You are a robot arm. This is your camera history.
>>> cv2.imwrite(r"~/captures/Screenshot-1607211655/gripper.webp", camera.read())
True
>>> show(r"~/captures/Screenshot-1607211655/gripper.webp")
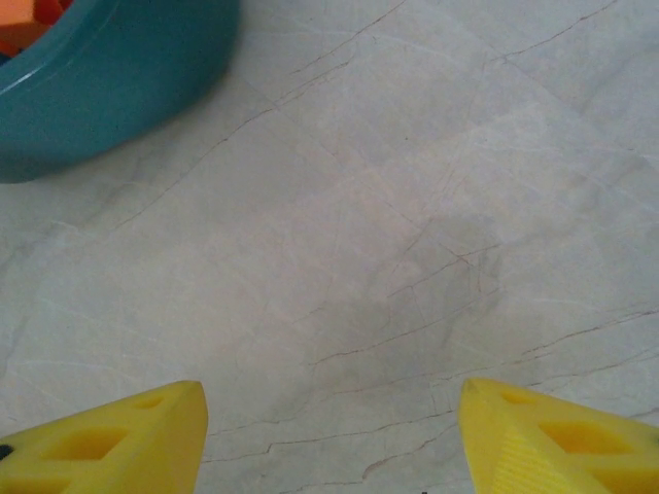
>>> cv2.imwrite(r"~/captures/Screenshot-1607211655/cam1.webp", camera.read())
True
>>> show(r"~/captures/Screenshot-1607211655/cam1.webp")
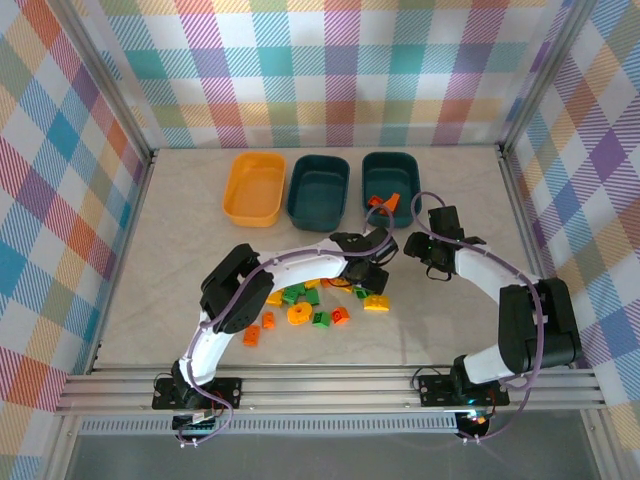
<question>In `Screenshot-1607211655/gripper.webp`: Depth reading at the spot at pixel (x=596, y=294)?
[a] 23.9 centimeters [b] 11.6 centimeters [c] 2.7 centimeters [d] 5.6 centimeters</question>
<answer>[b] 11.6 centimeters</answer>
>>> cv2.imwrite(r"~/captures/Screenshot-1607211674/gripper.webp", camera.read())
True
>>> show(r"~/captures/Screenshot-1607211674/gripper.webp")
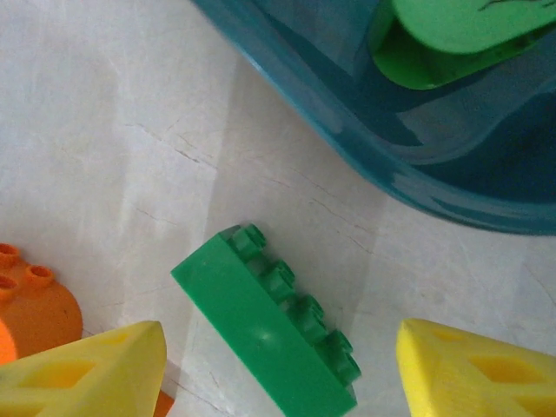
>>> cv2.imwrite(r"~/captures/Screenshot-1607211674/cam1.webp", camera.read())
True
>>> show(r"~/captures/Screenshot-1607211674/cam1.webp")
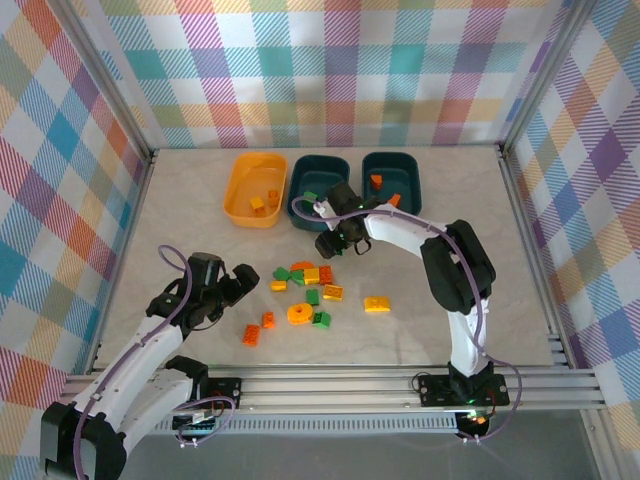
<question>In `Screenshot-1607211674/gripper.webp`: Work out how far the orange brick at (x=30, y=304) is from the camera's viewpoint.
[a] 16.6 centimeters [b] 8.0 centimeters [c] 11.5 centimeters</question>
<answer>[c] 11.5 centimeters</answer>
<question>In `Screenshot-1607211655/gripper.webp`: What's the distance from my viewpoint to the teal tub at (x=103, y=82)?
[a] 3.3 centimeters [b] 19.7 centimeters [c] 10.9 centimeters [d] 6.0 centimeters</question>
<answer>[c] 10.9 centimeters</answer>
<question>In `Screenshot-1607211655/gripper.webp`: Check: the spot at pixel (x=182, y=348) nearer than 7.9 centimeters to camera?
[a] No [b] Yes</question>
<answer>[a] No</answer>
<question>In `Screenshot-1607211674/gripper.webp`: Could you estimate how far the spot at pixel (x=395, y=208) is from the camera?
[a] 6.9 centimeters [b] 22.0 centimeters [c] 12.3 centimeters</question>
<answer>[c] 12.3 centimeters</answer>
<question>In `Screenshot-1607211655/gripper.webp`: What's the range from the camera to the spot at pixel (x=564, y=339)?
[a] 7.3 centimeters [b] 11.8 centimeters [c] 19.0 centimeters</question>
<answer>[b] 11.8 centimeters</answer>
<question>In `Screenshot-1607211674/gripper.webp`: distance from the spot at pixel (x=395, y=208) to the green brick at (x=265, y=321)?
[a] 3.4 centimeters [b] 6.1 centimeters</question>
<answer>[b] 6.1 centimeters</answer>
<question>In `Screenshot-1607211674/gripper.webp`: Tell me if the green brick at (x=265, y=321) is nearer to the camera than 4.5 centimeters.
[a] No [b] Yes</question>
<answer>[a] No</answer>
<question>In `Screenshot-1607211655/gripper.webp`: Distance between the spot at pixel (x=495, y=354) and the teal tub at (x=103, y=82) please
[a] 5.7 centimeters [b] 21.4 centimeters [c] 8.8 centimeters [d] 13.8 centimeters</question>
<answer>[d] 13.8 centimeters</answer>
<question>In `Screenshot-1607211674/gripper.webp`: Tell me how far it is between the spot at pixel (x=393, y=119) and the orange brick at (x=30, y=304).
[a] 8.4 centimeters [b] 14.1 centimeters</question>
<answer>[b] 14.1 centimeters</answer>
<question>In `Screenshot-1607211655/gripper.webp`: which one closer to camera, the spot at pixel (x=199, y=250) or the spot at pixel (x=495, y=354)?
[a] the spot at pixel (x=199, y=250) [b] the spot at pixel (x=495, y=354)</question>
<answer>[b] the spot at pixel (x=495, y=354)</answer>
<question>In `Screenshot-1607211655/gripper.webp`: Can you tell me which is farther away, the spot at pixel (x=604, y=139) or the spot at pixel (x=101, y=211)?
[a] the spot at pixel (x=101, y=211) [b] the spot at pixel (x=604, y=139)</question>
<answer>[a] the spot at pixel (x=101, y=211)</answer>
